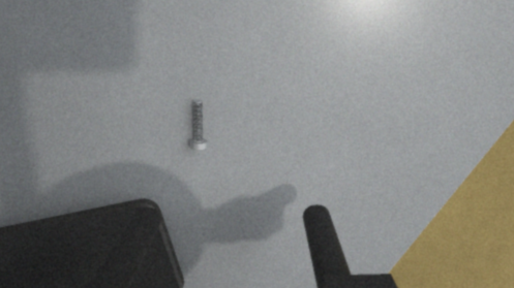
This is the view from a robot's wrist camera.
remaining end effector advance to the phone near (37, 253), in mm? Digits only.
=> 34
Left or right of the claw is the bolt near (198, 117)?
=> left
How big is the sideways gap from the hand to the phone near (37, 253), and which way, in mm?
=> left by 120
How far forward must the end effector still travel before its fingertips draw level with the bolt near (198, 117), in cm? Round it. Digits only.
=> 3
